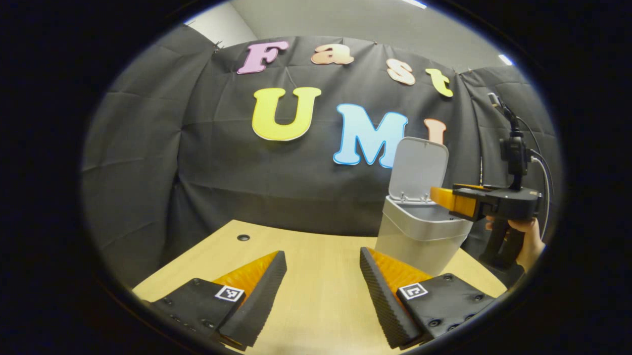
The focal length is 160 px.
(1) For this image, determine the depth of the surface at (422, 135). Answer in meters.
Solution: 0.664 meters.
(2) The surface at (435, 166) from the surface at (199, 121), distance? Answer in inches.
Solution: They're about 44.5 inches apart.
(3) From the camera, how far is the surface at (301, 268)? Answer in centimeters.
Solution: Estimated at 46.8 centimeters.
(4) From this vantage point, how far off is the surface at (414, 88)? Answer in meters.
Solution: That's 0.617 meters.
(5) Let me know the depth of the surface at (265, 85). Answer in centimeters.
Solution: I'd estimate 66.1 centimeters.
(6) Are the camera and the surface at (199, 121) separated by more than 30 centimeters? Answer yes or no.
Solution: Yes.
